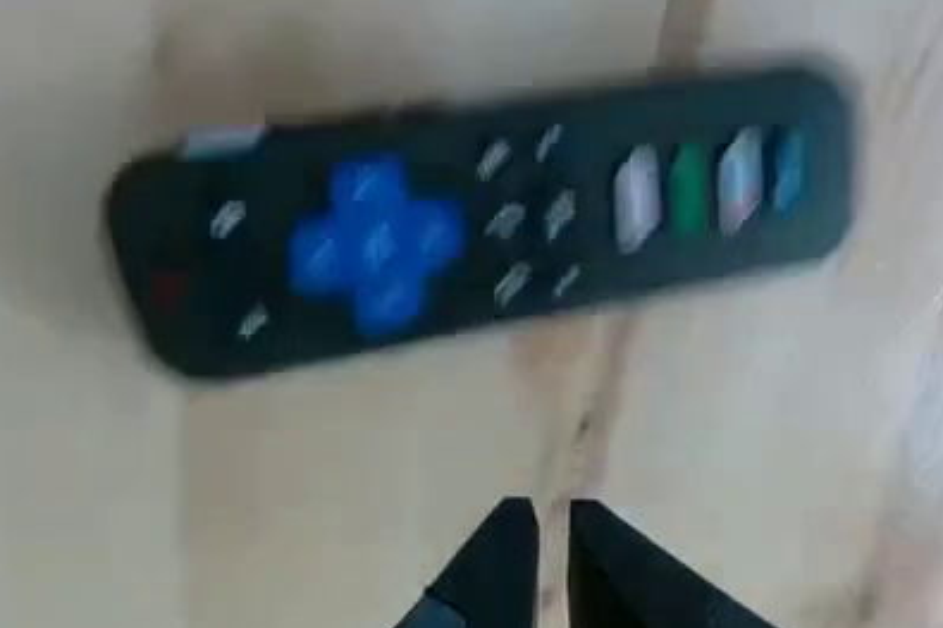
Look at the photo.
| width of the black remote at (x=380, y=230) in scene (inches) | 1.6 |
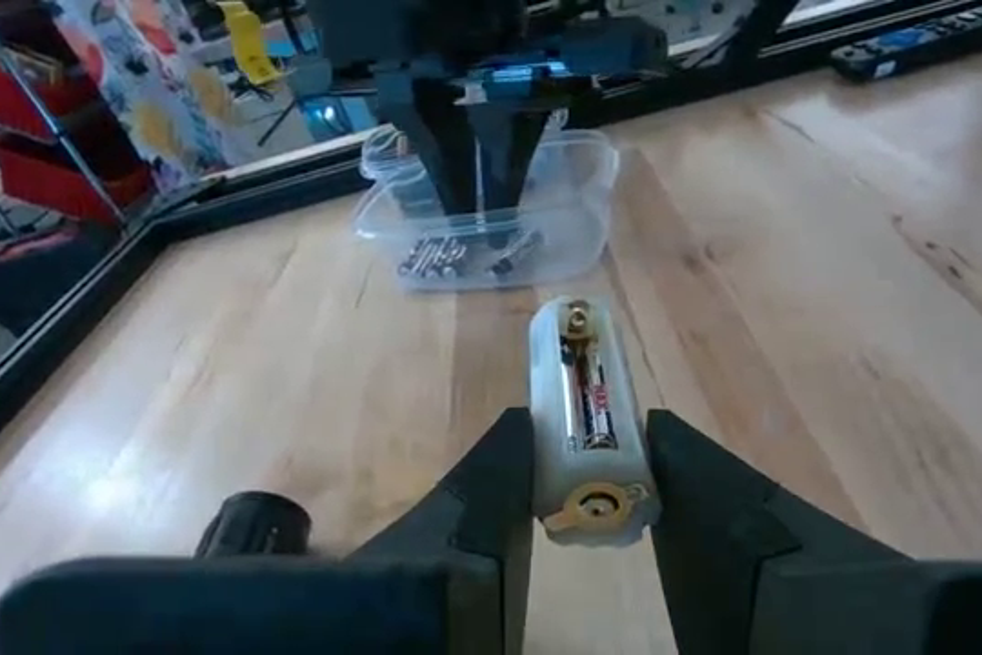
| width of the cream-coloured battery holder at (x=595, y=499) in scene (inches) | 0.7 |
